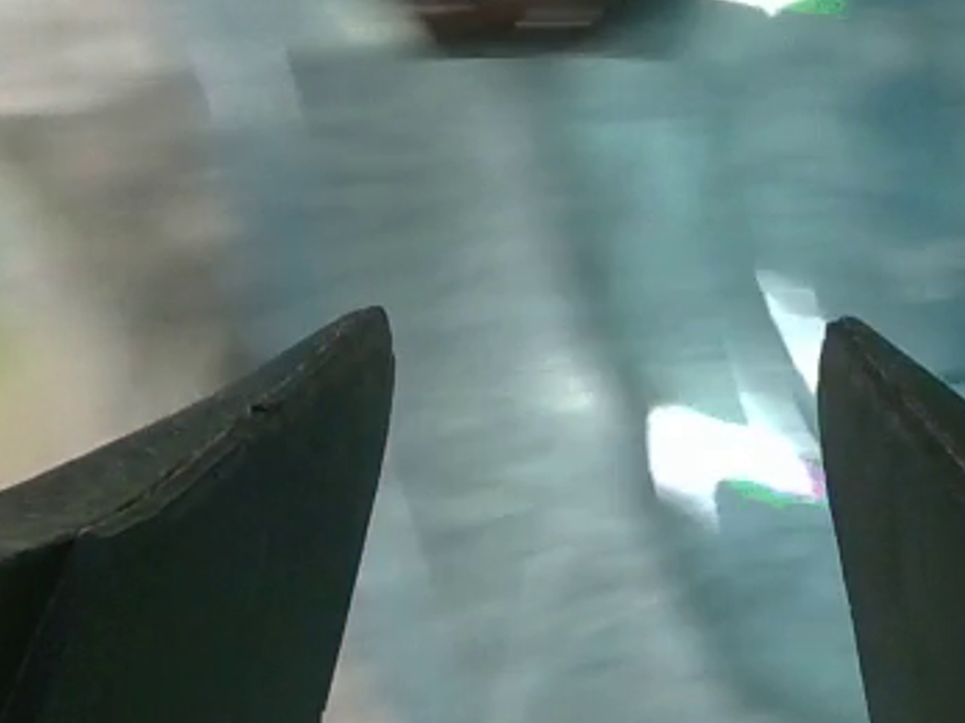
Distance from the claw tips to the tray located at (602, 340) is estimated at 5.6 inches.
